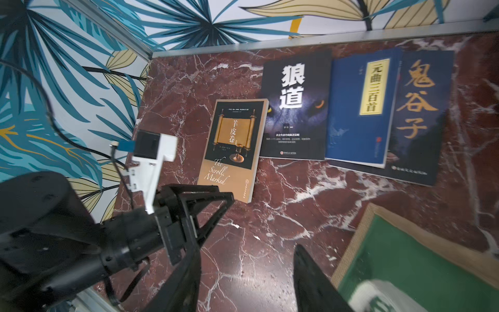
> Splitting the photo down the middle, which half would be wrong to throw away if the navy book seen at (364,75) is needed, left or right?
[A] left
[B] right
[B]
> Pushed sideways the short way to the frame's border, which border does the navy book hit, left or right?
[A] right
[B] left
[A]
